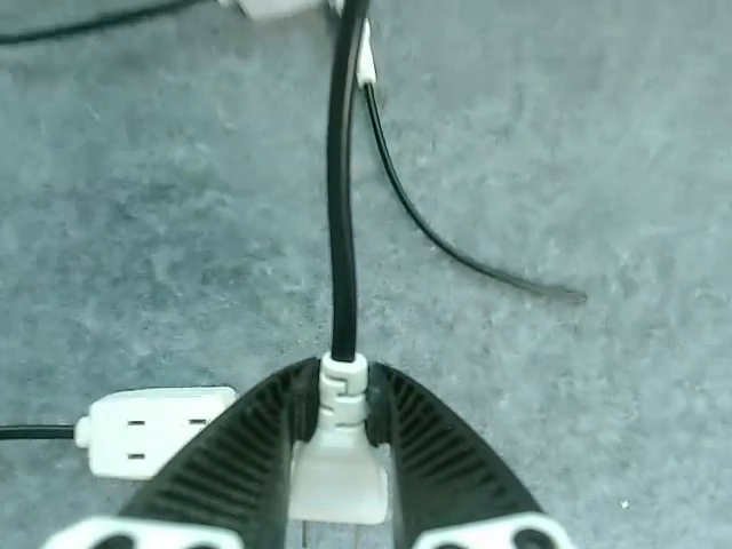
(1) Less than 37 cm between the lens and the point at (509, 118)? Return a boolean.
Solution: True
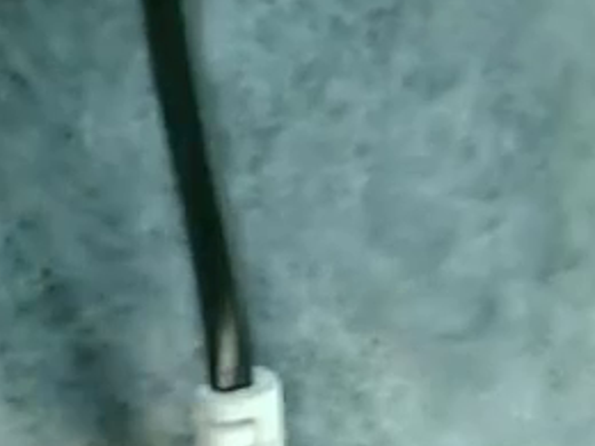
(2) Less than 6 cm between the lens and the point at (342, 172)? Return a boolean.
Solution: False
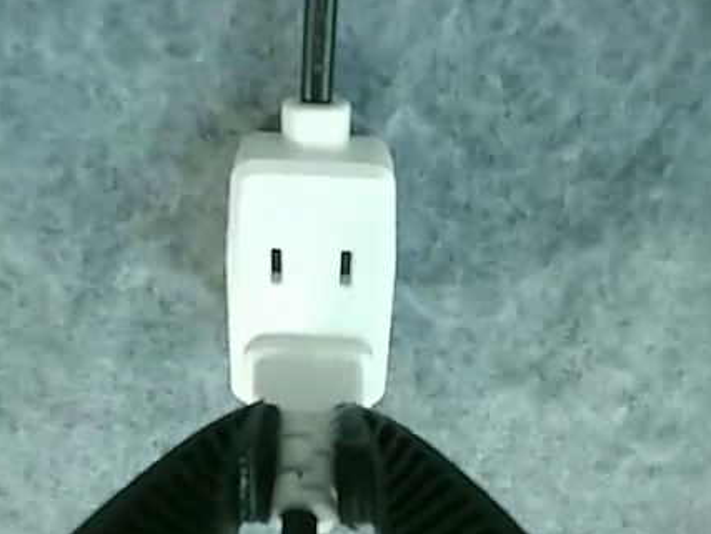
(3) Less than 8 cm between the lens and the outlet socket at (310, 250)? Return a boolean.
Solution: False
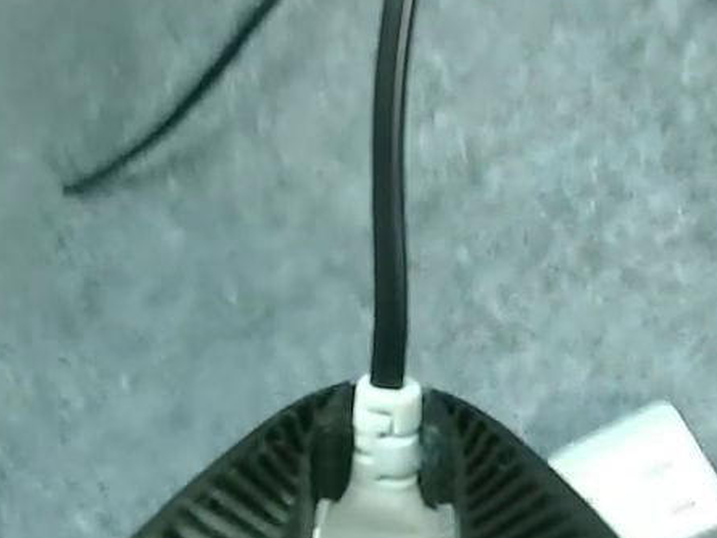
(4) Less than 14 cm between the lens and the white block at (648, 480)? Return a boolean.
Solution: False
